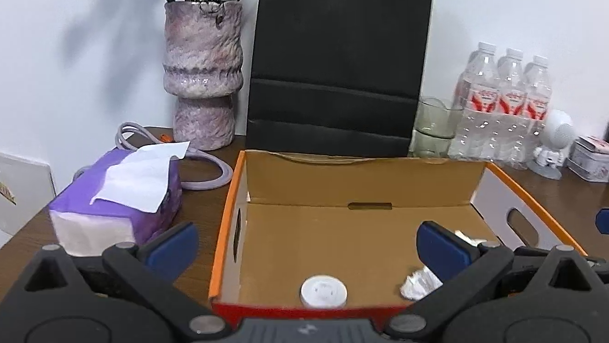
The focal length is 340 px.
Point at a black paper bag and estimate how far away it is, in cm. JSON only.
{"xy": [339, 35], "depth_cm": 47.6}
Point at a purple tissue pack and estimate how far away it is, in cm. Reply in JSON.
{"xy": [87, 228], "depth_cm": 25.5}
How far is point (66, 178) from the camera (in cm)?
72.4
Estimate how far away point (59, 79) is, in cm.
62.9
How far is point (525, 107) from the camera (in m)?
0.547
